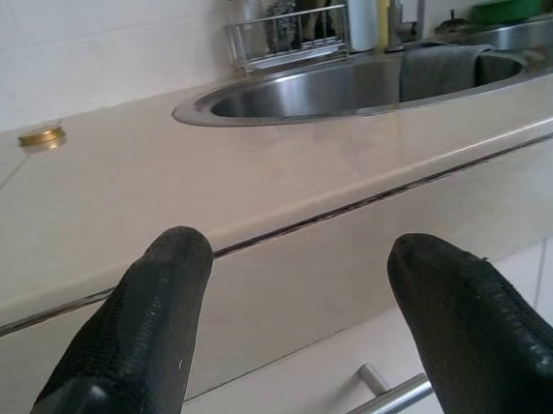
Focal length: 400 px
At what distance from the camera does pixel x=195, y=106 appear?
0.491 m
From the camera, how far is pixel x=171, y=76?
0.668 m
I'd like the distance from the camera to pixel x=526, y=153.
0.211 m
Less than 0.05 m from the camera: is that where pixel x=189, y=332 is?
No
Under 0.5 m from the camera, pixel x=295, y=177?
Yes
